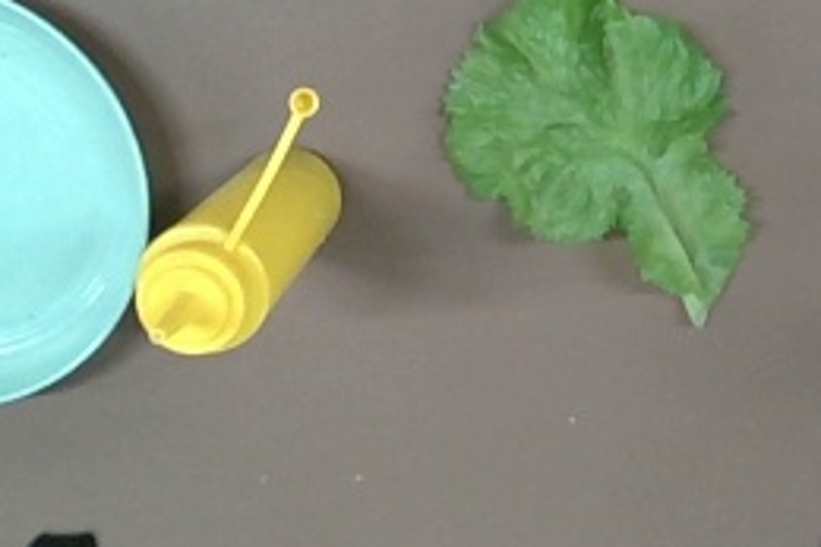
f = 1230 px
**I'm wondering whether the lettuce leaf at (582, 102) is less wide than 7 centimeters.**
no

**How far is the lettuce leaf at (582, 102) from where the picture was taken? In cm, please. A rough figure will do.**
54 centimeters

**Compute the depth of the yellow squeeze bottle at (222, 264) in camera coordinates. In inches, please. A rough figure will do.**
16 inches

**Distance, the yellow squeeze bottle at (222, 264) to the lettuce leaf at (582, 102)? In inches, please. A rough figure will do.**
7 inches

